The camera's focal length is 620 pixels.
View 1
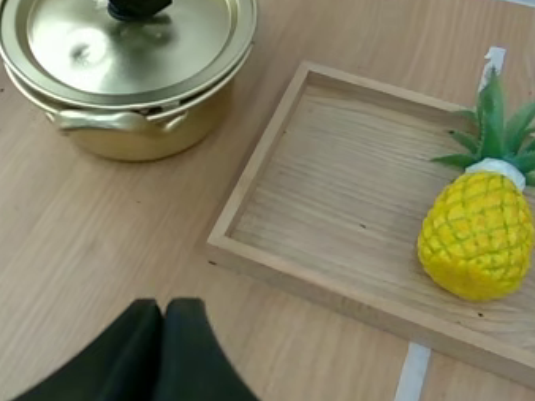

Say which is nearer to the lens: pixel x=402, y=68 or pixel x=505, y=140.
pixel x=505, y=140
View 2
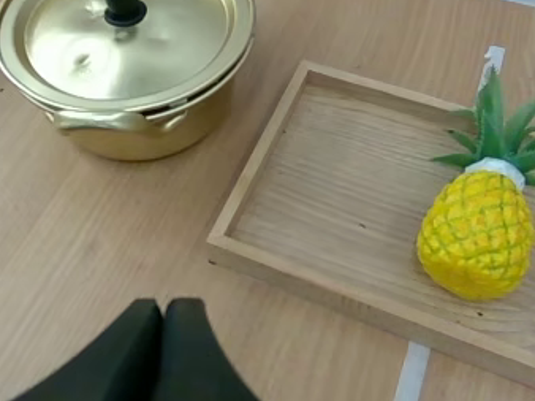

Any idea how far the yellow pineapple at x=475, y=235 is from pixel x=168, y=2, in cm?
approximately 23.9 centimeters
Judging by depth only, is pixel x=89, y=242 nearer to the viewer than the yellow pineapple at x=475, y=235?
no
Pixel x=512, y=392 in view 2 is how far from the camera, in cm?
approximately 34.0 centimeters
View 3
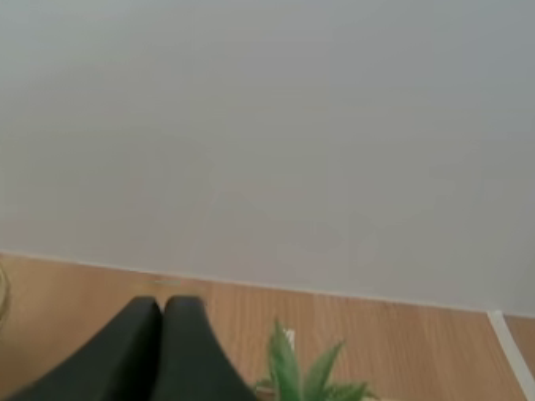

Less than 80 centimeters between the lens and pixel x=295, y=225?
yes
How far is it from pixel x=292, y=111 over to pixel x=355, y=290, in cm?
approximately 15.8 centimeters
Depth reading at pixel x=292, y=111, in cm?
approximately 45.7 centimeters
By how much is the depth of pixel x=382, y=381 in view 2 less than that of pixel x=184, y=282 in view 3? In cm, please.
16.6 centimeters
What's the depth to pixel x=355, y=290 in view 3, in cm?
approximately 51.0 centimeters
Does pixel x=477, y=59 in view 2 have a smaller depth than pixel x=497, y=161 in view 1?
no
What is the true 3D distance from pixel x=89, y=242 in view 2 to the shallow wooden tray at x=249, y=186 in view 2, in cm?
approximately 10.8 centimeters
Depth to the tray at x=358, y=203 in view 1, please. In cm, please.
approximately 39.3 centimeters
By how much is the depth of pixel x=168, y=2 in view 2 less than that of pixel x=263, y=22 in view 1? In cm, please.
9.7 centimeters
